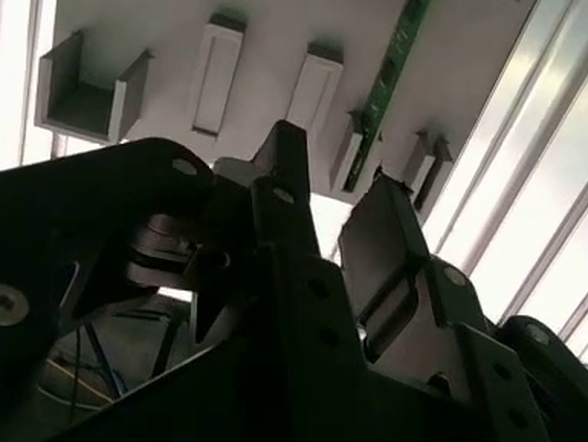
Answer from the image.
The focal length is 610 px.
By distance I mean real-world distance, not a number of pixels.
The Euclidean distance from the spot at pixel (52, 247) to the spot at pixel (454, 236) measures twenty-nine centimetres.
Subtracting the depth of the spot at pixel (52, 247) from that of the spot at pixel (330, 172) gives twenty-three centimetres.
As far as I can tell, the spot at pixel (20, 306) is seven centimetres from the camera.
